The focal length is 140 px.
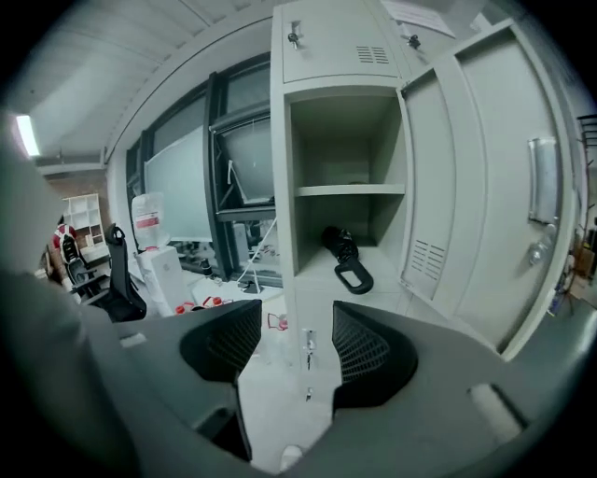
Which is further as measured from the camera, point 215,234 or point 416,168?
point 215,234

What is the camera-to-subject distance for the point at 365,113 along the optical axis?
12.08 inches

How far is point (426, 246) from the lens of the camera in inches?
8.28

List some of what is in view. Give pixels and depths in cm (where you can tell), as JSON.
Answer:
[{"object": "pale floor", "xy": [271, 412]}, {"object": "locker", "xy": [287, 188], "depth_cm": 28.1}, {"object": "shelf", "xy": [350, 189], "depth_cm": 30.3}, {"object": "black folded umbrella", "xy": [338, 247], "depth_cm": 37.5}]

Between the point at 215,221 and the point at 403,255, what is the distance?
132.3 cm

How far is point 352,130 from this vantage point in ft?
1.418

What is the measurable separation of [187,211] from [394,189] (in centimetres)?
178.8

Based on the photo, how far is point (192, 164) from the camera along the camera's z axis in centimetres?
119.3

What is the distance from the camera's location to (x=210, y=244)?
55.07 inches

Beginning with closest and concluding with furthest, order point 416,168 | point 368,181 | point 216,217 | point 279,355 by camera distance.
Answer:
point 416,168 → point 368,181 → point 279,355 → point 216,217

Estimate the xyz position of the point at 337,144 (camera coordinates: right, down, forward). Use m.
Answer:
(0.172, -0.407, 0.563)

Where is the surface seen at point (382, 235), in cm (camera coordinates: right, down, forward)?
(28.7, 0.5, 44.2)

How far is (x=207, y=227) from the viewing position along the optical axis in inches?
50.93

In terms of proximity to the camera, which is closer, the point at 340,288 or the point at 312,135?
the point at 340,288

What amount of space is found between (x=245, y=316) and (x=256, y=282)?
1264mm

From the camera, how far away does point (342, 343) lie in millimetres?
81

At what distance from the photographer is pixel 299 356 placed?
16.29 inches

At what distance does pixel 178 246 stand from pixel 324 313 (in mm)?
2090
